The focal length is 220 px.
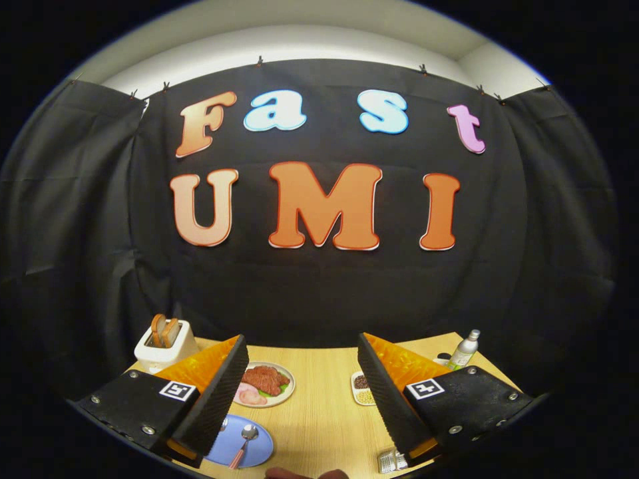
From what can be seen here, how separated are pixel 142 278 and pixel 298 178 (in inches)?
31.33

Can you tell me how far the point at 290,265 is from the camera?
69.9cm

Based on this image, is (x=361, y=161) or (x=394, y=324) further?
(x=394, y=324)

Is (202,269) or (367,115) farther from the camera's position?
(202,269)

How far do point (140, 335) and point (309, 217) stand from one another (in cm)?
95.2

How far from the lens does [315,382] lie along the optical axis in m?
0.46

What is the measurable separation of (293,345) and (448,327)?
0.65 m

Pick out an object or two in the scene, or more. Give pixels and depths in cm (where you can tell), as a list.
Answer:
- blue plate [262, 452]
- wooden counter [319, 412]
- pale bottle [464, 349]: 38.0 cm

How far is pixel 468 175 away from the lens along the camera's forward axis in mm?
625

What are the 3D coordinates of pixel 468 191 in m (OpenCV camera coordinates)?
(0.538, -0.201, 0.635)

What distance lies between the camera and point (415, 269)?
0.69 m

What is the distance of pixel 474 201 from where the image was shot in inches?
25.14

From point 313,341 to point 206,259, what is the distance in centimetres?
53.0

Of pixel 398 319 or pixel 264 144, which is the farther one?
pixel 398 319

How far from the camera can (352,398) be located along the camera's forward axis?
0.39m

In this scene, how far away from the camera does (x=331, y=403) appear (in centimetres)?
37.3

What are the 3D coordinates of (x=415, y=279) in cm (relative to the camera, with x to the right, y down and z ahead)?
(33.3, 15.5, 69.3)

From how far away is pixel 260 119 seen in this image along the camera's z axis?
24.93 inches
